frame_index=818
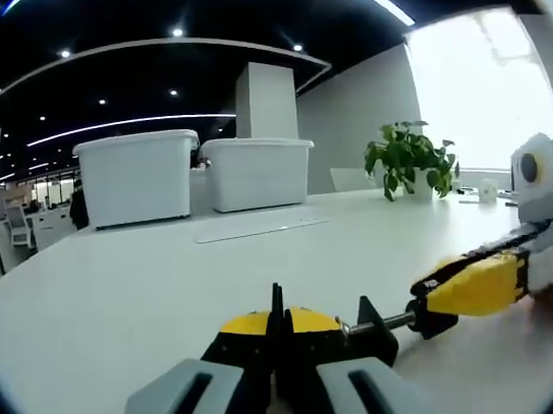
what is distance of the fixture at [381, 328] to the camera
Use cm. Maybe 7.8 cm.
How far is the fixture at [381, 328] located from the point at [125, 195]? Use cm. Approximately 69.8 cm.
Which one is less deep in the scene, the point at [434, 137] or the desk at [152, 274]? I'd say the desk at [152, 274].
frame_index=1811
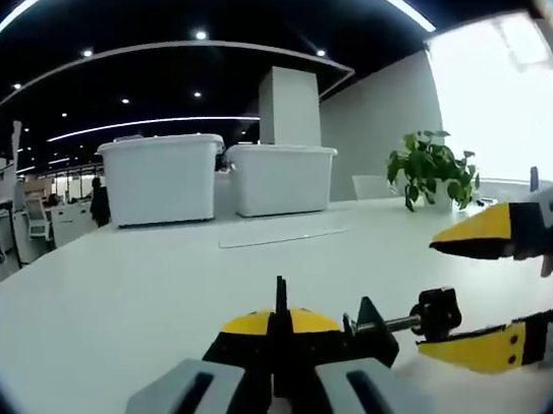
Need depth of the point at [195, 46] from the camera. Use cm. Estimated at 210.1 cm.
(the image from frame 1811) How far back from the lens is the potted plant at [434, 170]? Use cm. Approximately 61.3 cm.
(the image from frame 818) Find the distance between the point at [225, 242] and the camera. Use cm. The camera is 37.3 cm from the point at [225, 242].
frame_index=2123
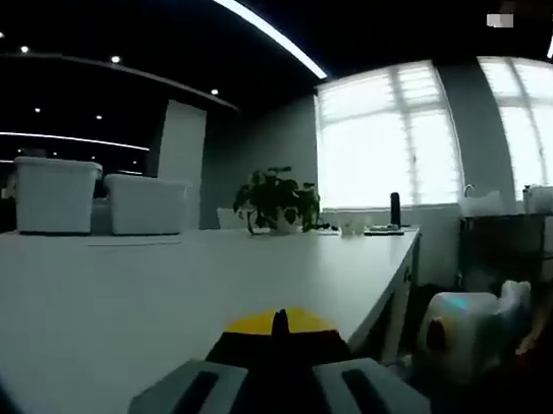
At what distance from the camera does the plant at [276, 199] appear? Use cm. That's 94.3 cm.
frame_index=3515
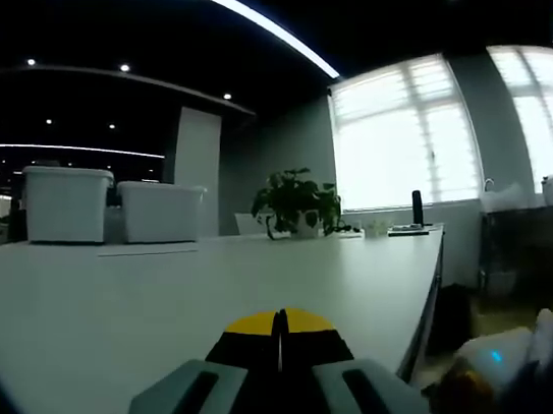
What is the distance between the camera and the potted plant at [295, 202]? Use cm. 93.8 cm or so.
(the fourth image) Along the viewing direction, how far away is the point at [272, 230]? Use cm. It's about 103.9 cm away.
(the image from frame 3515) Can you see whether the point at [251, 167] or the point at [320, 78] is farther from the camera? The point at [251, 167] is the more distant one.
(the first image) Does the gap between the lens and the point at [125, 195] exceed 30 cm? Yes
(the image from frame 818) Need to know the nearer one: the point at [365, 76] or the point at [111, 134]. The nearer one is the point at [365, 76].
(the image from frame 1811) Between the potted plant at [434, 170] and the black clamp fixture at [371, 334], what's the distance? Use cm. Around 76.6 cm, point to point.
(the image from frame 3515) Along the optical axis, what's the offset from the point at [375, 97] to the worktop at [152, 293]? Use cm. Close to -198.4 cm.
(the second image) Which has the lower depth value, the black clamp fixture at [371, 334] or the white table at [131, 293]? The black clamp fixture is closest.
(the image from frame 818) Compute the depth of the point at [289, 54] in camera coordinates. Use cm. The depth is 267.4 cm.
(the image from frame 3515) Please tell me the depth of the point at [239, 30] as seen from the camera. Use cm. About 200.3 cm from the camera.
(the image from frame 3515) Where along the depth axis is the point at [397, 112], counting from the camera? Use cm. Roughly 200.1 cm.
